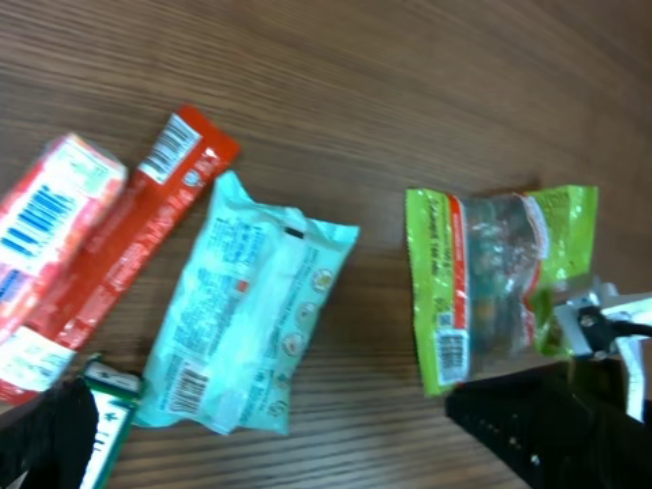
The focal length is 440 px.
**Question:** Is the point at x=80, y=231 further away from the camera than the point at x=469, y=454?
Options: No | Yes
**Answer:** No

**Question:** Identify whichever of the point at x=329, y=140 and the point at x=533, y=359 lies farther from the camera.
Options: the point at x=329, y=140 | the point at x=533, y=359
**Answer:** the point at x=533, y=359

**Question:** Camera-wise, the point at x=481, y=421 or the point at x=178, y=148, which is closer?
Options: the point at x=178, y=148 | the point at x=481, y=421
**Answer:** the point at x=178, y=148

